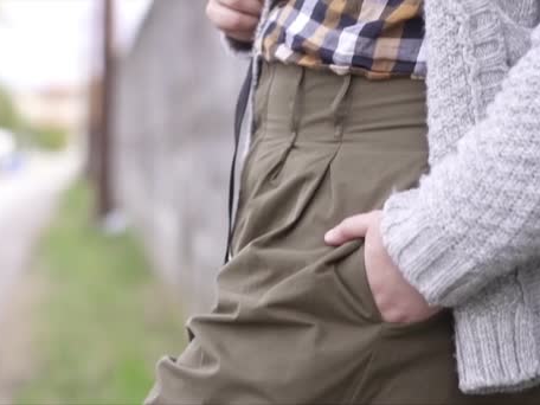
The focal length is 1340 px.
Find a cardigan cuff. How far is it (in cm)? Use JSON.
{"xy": [426, 251], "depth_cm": 147.8}
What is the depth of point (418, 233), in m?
1.48
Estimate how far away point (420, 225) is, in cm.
148.0
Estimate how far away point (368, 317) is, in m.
1.53
